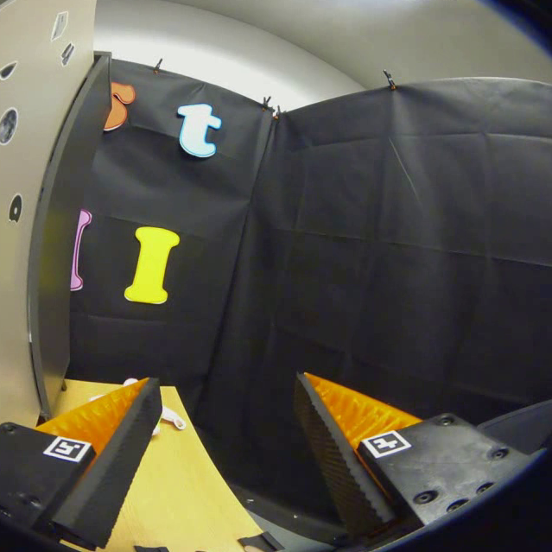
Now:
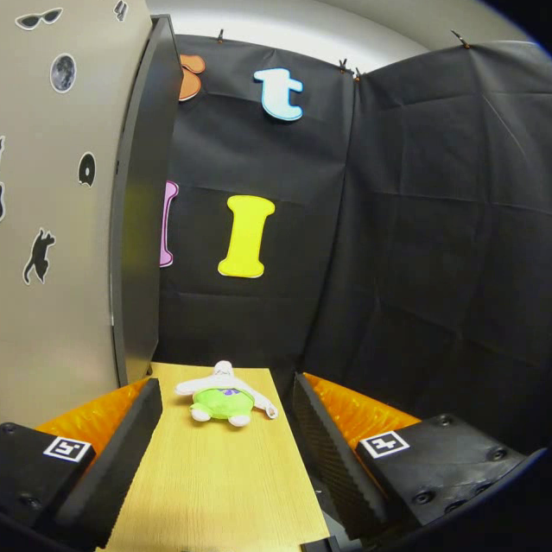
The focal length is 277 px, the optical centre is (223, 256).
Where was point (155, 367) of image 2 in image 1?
[68, 384]
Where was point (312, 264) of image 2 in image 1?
[212, 292]
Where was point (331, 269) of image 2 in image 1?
[230, 297]
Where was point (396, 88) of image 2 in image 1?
[310, 129]
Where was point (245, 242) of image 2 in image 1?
[150, 270]
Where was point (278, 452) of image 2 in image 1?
[191, 461]
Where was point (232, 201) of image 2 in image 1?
[140, 232]
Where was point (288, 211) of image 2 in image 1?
[192, 243]
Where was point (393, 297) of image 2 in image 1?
[287, 322]
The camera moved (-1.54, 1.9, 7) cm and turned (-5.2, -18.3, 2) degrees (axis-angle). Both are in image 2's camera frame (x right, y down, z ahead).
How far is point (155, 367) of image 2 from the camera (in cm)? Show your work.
Match in image 1: (68, 384)
Lens distortion: too large to triangulate
Estimated depth ≈ 71.6 cm
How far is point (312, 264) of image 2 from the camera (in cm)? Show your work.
Match in image 1: (212, 292)
Lens distortion: small
Corrected for the turn = (212, 292) rotated by (5.2, 18.3, -2) degrees = (303, 266)
Disparity in x = 303 - 312 = -9 px, too small to triangulate
Estimated depth ≈ 80.8 cm
